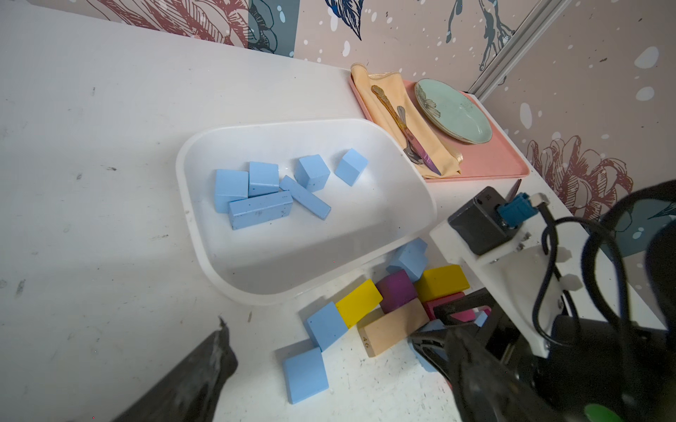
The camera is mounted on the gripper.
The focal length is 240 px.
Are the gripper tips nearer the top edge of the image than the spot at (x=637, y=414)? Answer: yes
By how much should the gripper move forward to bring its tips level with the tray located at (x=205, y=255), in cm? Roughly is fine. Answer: approx. 7 centimetres
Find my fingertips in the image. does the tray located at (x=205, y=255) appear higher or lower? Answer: higher
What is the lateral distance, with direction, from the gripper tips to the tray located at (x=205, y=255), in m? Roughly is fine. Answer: 0.09 metres left
